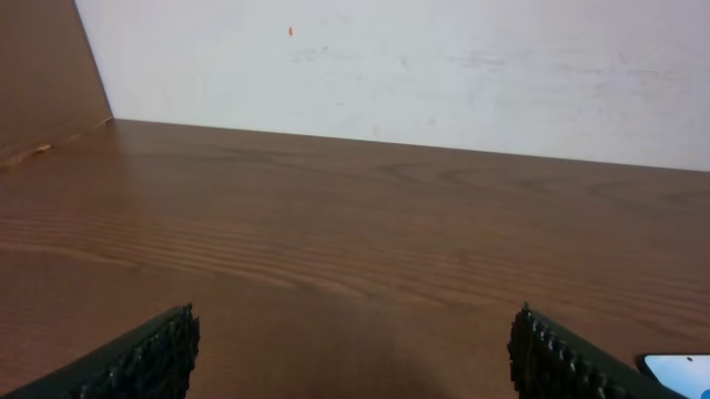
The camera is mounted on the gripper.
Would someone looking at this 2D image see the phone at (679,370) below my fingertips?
yes
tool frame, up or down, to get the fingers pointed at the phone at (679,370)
down
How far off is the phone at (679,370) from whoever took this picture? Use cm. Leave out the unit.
25.9
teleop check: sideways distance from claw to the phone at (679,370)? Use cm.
right 23.4
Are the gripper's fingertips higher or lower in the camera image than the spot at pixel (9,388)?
higher
